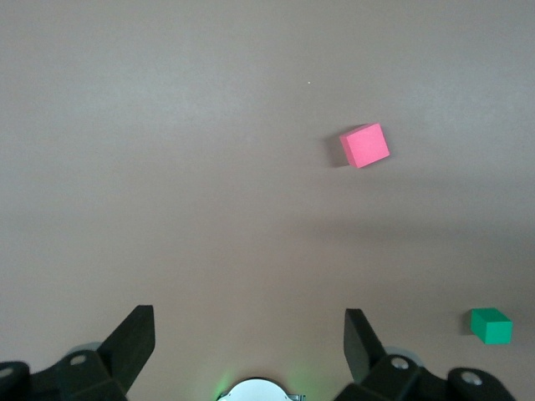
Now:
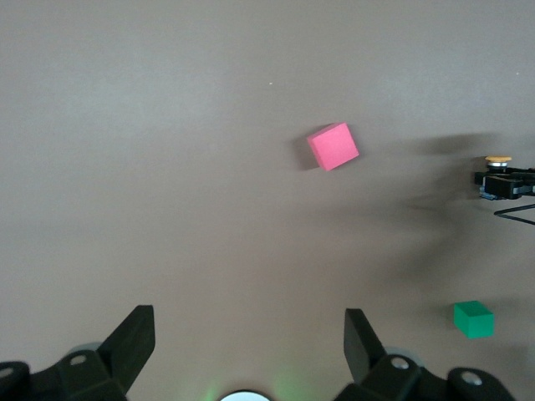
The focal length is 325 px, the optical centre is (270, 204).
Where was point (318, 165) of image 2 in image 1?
[348, 163]
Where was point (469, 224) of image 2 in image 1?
[492, 231]
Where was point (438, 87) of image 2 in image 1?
[470, 95]
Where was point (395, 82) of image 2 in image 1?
[428, 88]
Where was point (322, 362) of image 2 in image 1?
[337, 356]
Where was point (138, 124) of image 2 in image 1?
[181, 113]
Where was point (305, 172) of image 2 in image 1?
[335, 169]
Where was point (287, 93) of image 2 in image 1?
[323, 92]
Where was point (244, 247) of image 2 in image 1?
[271, 237]
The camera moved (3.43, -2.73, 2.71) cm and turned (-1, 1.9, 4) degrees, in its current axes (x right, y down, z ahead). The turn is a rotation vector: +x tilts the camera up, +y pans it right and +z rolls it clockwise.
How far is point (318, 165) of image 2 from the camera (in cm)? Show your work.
Same point in image 1: (348, 163)
Lens distortion: small
With the camera's turn undone = (348, 163) rotated by (1, -1.9, -4) degrees = (334, 153)
Shift in x = 334 - 318 = 16 px
Pixels from centre = 334 - 270 = 64 px
Depth = (focal length × move right - pixels from centre × move ahead) / shift = (325 × 3.43 - 64 × 2.71) / 16 = (1114.75 - 173.44) / 16 = 941.31 / 16 = 58.8 cm
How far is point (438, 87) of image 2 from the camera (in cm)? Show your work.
Same point in image 1: (470, 95)
Lens distortion: small
With the camera's turn undone = (470, 95) rotated by (1, -1.9, -4) degrees = (449, 78)
Shift in x = 449 - 438 = 11 px
Pixels from centre = 449 - 270 = 179 px
Depth = (focal length × move right - pixels from centre × move ahead) / shift = (325 × 3.43 - 179 × 2.71) / 11 = (1114.75 - 485.09) / 11 = 629.66 / 11 = 57.2 cm
